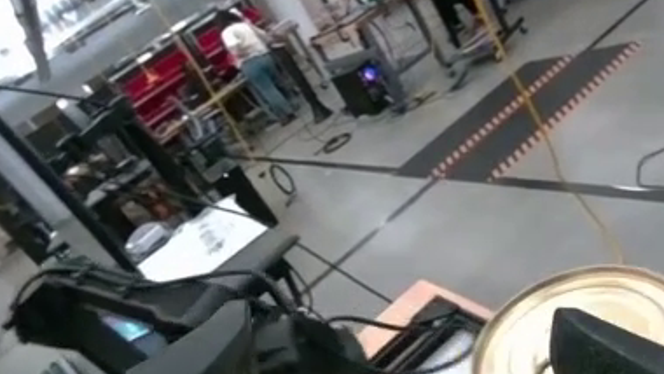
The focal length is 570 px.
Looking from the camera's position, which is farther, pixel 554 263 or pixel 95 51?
pixel 95 51

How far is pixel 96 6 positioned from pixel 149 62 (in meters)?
0.60

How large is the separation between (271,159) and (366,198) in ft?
6.88

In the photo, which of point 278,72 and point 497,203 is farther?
point 278,72

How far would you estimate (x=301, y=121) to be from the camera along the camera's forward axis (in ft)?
18.91

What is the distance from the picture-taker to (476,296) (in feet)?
7.50

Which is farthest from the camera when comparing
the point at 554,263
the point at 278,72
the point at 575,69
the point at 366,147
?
the point at 278,72

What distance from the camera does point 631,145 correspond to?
259.9 centimetres

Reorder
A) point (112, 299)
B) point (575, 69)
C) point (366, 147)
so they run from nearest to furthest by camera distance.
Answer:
point (112, 299), point (575, 69), point (366, 147)

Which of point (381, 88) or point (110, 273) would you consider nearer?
point (110, 273)

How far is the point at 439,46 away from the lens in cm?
533.8

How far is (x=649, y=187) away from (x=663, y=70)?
113.4 centimetres

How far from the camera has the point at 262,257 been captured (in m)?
1.10

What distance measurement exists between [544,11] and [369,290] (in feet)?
11.94

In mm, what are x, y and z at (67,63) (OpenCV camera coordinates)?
(-2282, -1055, 5074)

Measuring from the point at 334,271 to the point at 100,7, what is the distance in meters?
3.42

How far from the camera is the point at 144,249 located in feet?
4.72

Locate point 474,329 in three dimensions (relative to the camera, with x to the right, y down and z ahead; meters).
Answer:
(0.202, 0.201, 0.775)

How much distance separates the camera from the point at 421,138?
417.7cm

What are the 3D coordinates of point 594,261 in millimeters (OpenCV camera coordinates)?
(993, 279, 2063)

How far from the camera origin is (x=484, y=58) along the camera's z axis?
495.4 cm

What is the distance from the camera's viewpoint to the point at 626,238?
6.839 feet

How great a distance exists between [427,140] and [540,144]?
1084mm
